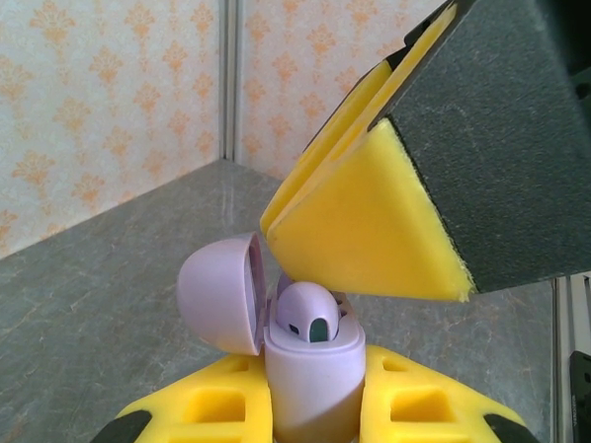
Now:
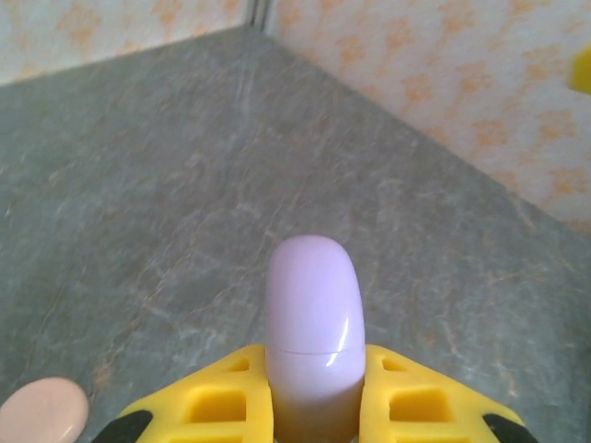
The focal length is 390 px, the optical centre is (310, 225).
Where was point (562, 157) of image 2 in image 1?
hidden
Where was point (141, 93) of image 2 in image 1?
[139, 229]
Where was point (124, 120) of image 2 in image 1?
[126, 253]
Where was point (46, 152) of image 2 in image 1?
[68, 288]
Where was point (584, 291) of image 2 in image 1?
[536, 320]
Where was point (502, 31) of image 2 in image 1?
hidden
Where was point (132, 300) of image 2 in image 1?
[141, 390]
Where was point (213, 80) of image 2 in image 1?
[196, 208]
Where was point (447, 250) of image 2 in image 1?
[404, 307]
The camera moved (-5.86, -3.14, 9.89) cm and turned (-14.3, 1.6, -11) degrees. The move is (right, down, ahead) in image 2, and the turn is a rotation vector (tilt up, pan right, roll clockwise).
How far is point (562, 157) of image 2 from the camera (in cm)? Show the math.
In image 1: hidden, so can't triangulate
Depth: about 59.1 cm
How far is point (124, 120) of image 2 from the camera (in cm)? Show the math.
In image 1: (126, 253)
Lens distortion: small
Without the rotation = (126, 253) rotated by (14.3, -1.6, 11) degrees = (115, 117)
Shift in x = 115 - 124 = -9 px, too small to triangulate
Depth: about 45.4 cm
